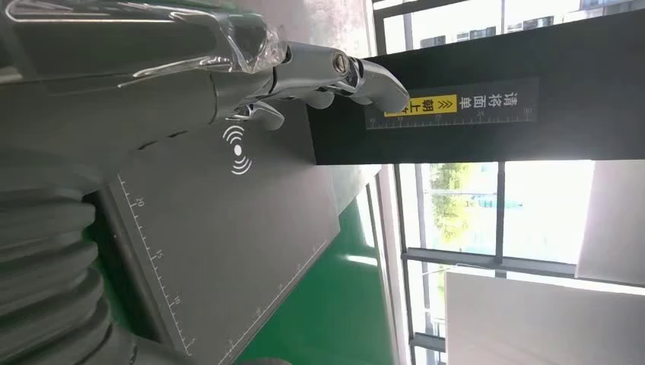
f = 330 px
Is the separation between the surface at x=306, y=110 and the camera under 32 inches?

yes

